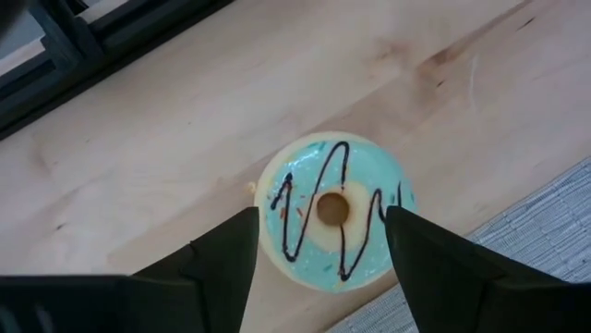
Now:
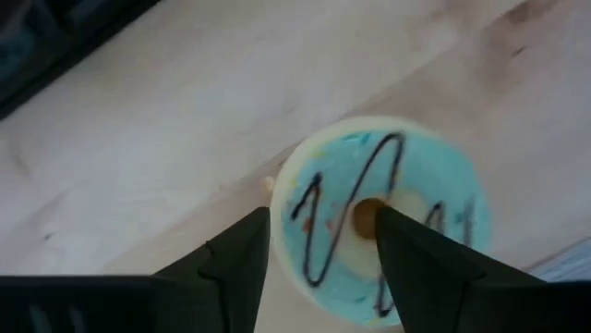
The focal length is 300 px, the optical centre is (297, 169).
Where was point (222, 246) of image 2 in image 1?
on the gripper
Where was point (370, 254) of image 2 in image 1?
[331, 231]
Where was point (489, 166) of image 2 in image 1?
[416, 170]
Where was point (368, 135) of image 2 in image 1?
[324, 144]
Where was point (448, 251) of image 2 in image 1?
on the gripper
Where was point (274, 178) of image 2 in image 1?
[256, 181]
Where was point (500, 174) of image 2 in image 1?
[424, 175]
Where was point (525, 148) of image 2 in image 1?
[440, 156]
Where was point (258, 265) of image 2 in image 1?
on the gripper
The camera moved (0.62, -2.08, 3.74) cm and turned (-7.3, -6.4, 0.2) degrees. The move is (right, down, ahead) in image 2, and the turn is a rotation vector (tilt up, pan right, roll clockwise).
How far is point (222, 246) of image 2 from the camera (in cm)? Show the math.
Match in image 1: it moves with the camera, so can't triangulate
Estimated depth ≈ 7.3 cm
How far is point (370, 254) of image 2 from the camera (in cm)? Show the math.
Match in image 1: (331, 231)
Lens distortion: small
Corrected for the turn = (331, 231) rotated by (7.3, 6.4, -0.2) degrees = (365, 193)
Shift in y = 193 - 254 = -61 px
Pixels from centre = 193 - 169 = 24 px
Depth = (focal length × move down - pixels from centre × move ahead) / shift = (300 × (-2.08) - 24 × 3.74) / (-61) = (-624 - 89.76) / (-61) = -713.76 / (-61) = 11.7 cm
